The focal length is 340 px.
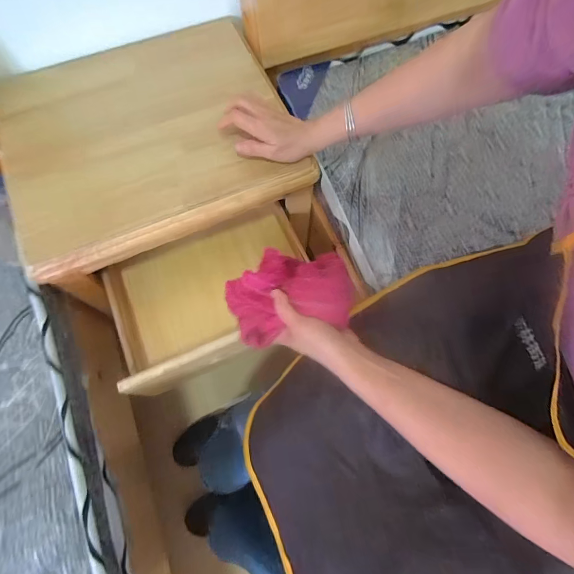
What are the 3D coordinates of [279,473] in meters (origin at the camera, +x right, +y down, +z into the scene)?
(-0.009, 0.217, 0.384)

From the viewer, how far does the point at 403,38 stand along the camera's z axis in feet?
2.182

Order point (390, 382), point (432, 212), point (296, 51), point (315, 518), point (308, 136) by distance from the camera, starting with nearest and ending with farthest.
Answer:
point (390, 382) → point (315, 518) → point (308, 136) → point (432, 212) → point (296, 51)

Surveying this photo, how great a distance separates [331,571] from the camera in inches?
13.58

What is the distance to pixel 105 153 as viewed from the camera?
53.5 centimetres

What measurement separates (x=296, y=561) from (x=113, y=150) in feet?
2.009

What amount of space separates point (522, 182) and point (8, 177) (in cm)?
78.6

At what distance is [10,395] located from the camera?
1.444 ft

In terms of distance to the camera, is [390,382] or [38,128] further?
[38,128]

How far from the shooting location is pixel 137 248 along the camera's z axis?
0.500 m

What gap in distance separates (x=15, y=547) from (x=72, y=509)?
6.4 cm

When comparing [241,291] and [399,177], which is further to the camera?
[399,177]

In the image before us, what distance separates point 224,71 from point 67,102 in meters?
0.258

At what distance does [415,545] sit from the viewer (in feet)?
1.080

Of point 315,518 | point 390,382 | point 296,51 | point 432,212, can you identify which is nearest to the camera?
point 390,382

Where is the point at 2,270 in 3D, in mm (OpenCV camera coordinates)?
(-419, -24, 497)

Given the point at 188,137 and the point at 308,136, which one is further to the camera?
the point at 188,137

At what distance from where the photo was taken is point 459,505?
326 mm

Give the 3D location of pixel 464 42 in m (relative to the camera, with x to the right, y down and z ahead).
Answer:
(0.171, -0.236, 0.330)

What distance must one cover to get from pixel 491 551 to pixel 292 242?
53.9cm

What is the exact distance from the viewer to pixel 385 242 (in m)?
0.521

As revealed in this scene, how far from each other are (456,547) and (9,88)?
85.7cm

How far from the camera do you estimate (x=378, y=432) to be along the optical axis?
1.236 ft
